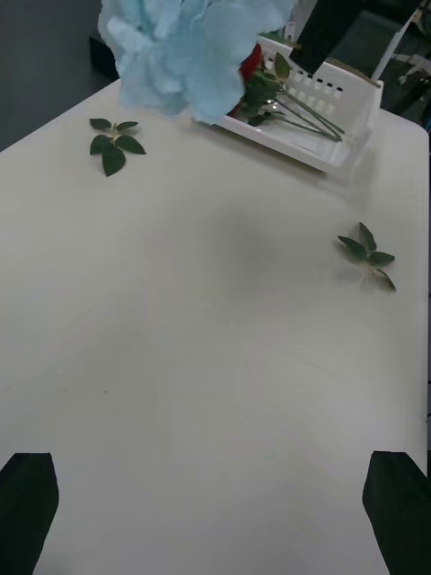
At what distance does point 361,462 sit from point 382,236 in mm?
408

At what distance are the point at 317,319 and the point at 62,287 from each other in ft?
1.134

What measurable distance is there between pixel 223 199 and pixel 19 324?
0.371 metres

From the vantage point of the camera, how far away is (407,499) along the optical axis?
8.8cm

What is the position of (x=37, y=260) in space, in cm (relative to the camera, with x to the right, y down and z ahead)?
(-23.0, -3.6, 45.8)

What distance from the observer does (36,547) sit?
0.288 ft

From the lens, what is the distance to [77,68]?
221.1 cm

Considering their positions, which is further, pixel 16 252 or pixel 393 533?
pixel 16 252

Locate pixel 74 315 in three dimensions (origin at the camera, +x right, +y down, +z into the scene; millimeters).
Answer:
(-168, 34, 424)

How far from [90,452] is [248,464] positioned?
16.2 cm

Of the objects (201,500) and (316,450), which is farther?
(316,450)

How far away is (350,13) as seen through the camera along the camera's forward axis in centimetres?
28.4

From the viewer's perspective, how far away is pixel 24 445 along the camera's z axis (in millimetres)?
337

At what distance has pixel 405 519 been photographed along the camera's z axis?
3.44 inches

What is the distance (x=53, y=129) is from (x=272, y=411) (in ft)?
1.921

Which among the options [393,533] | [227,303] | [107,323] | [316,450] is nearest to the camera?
[393,533]

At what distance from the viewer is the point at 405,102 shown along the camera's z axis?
1185 mm

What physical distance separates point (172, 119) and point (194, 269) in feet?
1.254

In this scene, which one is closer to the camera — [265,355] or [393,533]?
[393,533]

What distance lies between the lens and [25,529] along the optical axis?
84 mm

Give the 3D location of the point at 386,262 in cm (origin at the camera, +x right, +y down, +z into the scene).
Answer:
(29.4, -4.2, 59.6)

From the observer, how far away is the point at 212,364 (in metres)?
0.426

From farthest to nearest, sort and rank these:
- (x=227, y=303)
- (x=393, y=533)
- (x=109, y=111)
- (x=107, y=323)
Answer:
(x=109, y=111) → (x=227, y=303) → (x=107, y=323) → (x=393, y=533)
